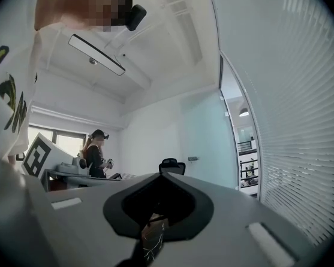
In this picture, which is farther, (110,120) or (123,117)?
(123,117)

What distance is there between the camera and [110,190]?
0.207 feet

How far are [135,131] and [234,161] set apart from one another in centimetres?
250.4

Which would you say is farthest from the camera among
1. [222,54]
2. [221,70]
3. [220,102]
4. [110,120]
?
[110,120]

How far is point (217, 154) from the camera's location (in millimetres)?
1591

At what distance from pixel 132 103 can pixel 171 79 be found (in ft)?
4.85

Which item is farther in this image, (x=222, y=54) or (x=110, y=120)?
(x=110, y=120)

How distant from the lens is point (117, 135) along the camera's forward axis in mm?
2820

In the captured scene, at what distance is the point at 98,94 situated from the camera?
7.357 ft

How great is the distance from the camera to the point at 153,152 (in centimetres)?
217.9

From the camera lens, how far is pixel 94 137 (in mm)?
1250

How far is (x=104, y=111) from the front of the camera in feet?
7.82

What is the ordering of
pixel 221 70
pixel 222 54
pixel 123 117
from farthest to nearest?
pixel 123 117 > pixel 221 70 > pixel 222 54

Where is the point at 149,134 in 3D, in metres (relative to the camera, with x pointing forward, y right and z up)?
(2.308, -0.464, -0.025)

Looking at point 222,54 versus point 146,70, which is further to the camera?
point 146,70

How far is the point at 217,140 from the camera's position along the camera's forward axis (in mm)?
1624

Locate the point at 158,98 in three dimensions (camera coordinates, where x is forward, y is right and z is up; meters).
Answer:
(2.346, -0.226, 0.953)

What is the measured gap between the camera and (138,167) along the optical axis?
2311 mm

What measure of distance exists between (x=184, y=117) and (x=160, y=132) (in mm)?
684

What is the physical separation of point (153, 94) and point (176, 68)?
1021mm

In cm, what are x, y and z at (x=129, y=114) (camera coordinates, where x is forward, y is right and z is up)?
(277.1, -122.9, 61.0)

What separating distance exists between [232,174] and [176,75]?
2.70 meters

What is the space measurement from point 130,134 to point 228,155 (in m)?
2.54
